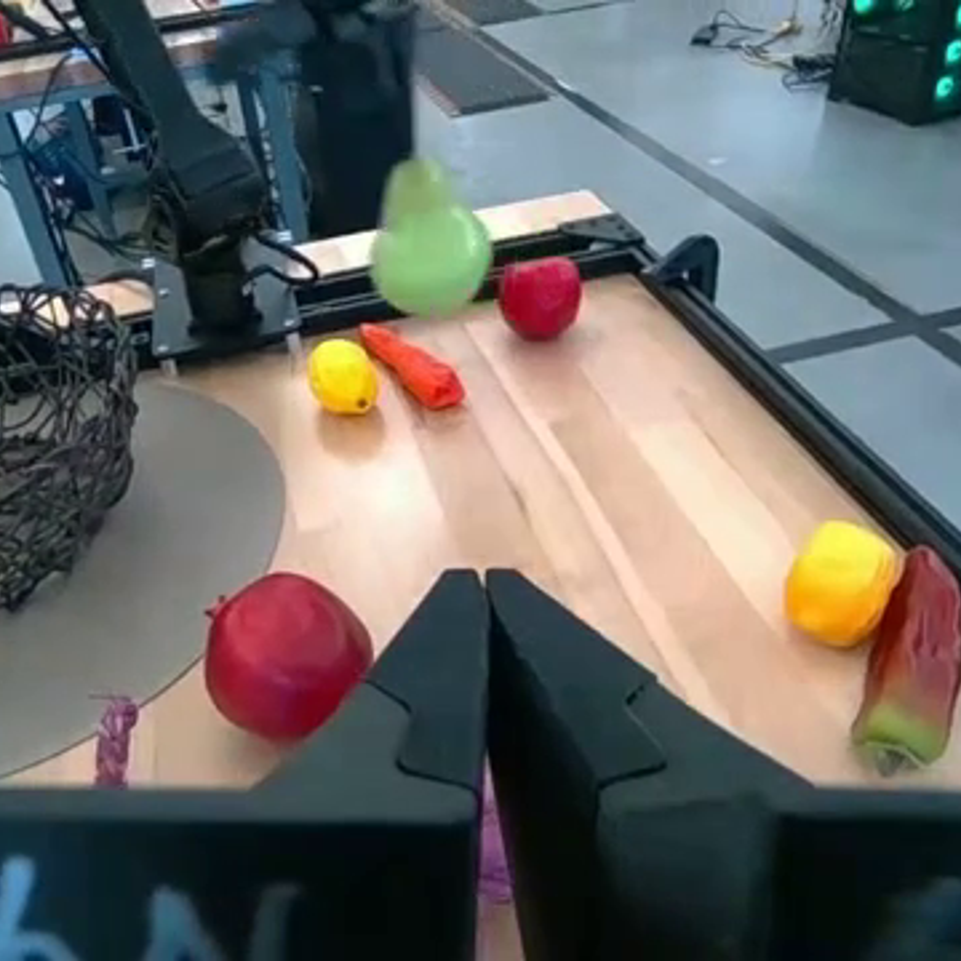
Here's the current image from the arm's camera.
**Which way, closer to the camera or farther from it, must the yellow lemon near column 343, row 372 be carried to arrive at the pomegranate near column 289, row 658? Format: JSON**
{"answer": "closer"}

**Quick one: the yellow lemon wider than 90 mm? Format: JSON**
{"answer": false}

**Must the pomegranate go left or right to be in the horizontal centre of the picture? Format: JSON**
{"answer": "right"}

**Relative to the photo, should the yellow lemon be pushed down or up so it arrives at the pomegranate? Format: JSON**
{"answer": "down"}

